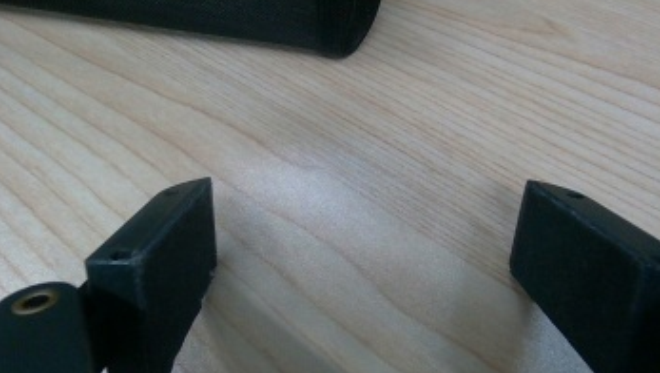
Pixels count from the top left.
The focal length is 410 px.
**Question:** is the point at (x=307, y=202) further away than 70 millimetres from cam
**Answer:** yes

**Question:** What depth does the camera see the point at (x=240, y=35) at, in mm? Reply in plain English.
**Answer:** From the lens, the point at (x=240, y=35) is about 133 millimetres away.

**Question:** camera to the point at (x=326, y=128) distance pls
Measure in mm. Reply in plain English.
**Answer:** From the viewpoint of this photo, the point at (x=326, y=128) is 122 millimetres away.

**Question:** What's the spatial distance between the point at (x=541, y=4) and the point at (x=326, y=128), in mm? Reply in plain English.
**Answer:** distance from the point at (x=541, y=4) to the point at (x=326, y=128) is roughly 95 millimetres

